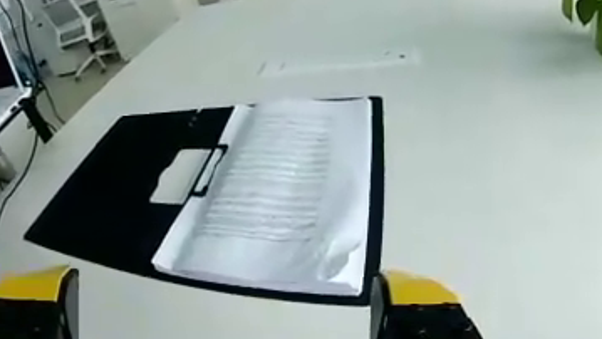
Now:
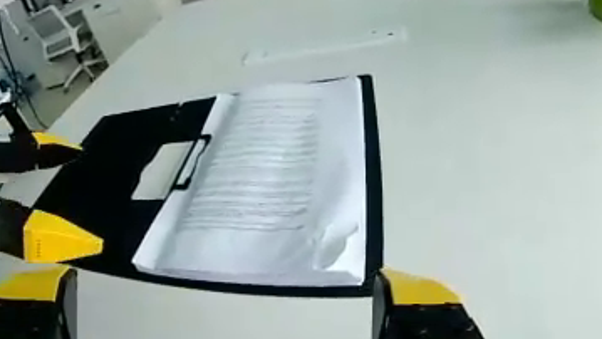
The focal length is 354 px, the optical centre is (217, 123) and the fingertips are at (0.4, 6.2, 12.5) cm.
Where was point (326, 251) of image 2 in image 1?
[330, 264]
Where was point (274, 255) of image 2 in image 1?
[283, 264]
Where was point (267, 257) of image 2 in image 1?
[277, 265]
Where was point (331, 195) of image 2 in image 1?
[338, 211]
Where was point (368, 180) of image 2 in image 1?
[371, 197]
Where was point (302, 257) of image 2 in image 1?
[309, 267]
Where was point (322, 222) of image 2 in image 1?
[328, 236]
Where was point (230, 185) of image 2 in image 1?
[245, 196]
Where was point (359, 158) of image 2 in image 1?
[365, 178]
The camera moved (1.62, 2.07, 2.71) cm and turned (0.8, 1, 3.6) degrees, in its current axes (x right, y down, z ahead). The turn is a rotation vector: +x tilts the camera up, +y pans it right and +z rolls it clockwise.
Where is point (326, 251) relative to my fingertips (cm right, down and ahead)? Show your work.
In image 1: (330, 264)
Lens distortion: too large to triangulate
Depth by eye ≈ 25.7 cm
Right of the camera ≈ 8.6 cm
Down from the camera ≈ 10.1 cm
From the fingertips = (right, down, depth) - fingertips = (8.6, 10.1, 25.7) - (0.4, 6.2, 12.5) = (8.2, 3.9, 13.2) cm
Would closing now pinch that exact spot? no
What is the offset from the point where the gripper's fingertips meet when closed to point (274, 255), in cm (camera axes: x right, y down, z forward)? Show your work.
In image 1: (283, 264)
Lens distortion: too large to triangulate
Depth by eye ≈ 27.6 cm
Right of the camera ≈ 4.7 cm
Down from the camera ≈ 10.9 cm
From the fingertips = (right, down, depth) - fingertips = (4.7, 10.9, 27.6) - (0.4, 6.2, 12.5) = (4.3, 4.7, 15.1) cm
Would closing now pinch that exact spot? no
